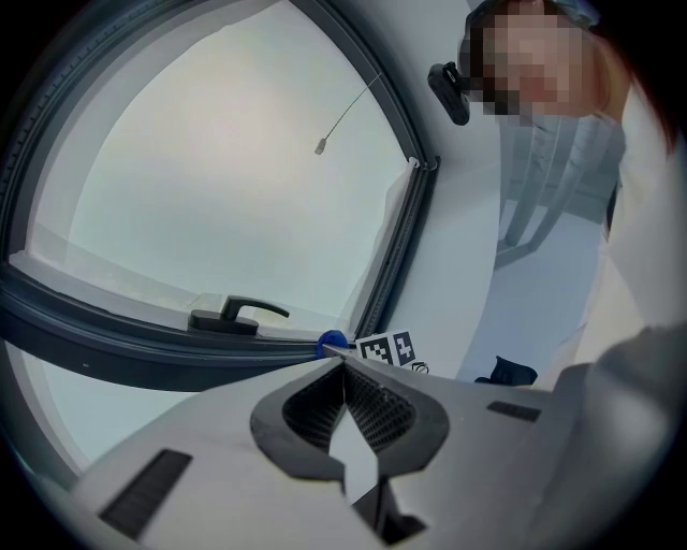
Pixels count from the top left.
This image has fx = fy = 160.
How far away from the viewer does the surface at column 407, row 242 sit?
52.5 cm
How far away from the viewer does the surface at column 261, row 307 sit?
27.5 cm
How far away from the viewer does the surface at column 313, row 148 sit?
28.9 cm
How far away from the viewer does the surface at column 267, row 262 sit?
29.4 cm
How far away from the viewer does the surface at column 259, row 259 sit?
28.0 cm
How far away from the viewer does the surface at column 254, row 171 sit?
22.9 cm
